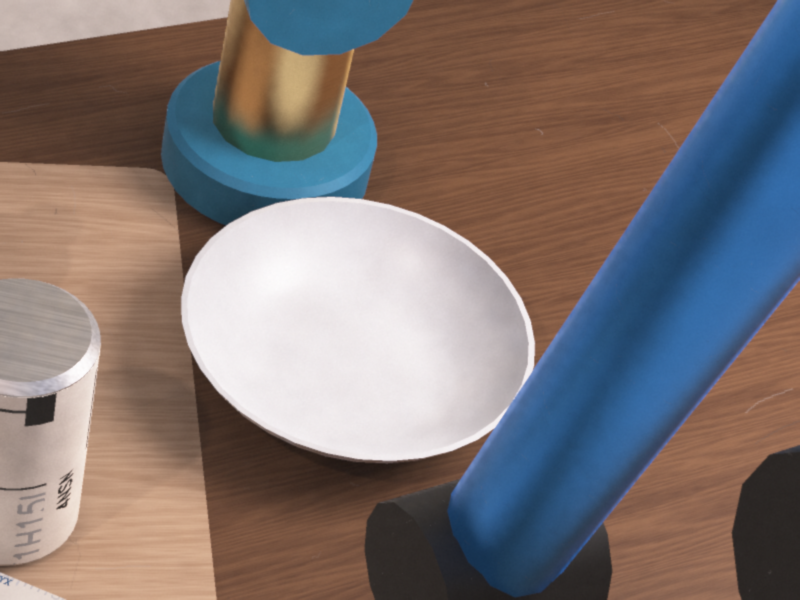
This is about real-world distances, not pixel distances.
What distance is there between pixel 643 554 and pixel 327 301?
209mm

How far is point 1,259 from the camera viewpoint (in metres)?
1.042

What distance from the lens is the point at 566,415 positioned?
65.0 cm

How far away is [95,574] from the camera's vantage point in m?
0.919

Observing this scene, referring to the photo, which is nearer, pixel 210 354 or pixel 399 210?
pixel 210 354

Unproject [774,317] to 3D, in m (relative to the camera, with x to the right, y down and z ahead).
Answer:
(0.204, 0.010, 1.123)

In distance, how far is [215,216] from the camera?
108.3cm

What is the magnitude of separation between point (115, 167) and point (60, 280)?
9.1 cm

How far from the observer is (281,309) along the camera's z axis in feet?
3.444

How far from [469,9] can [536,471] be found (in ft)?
2.077

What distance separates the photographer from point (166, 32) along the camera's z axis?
1.193m

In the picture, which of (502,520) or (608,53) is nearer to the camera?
(502,520)

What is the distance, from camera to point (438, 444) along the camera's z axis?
0.985m

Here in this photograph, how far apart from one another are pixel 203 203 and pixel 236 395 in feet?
0.459

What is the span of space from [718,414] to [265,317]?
23.9 cm

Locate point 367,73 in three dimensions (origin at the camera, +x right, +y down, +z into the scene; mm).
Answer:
(-19, -132, 1202)

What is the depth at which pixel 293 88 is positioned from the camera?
104.5cm

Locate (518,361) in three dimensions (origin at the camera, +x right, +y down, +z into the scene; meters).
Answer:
(0.059, 0.030, 1.019)

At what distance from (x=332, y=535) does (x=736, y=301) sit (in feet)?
1.363

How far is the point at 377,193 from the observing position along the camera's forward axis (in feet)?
3.711

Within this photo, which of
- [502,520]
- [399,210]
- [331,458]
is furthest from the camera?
[399,210]

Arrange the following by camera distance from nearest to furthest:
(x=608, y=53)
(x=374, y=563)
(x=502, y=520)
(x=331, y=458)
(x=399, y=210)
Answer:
(x=502, y=520) → (x=374, y=563) → (x=331, y=458) → (x=399, y=210) → (x=608, y=53)
